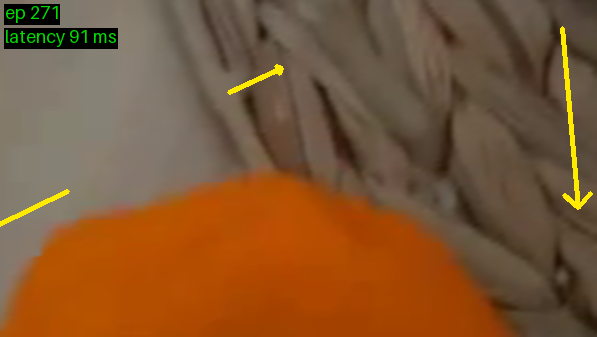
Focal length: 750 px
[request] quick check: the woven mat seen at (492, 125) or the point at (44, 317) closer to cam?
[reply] The point at (44, 317).
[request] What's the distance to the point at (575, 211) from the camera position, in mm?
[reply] ~139 mm.
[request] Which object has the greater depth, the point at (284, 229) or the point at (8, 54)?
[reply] The point at (8, 54).
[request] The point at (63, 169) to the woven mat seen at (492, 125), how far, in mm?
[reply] ~79 mm.
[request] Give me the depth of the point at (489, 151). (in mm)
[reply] ~141 mm.
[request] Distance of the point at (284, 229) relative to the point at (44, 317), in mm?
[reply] ~27 mm.
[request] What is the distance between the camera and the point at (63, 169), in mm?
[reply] ~136 mm.
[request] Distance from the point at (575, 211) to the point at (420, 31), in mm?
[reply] ~43 mm.
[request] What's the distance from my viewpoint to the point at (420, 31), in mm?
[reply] ~148 mm.
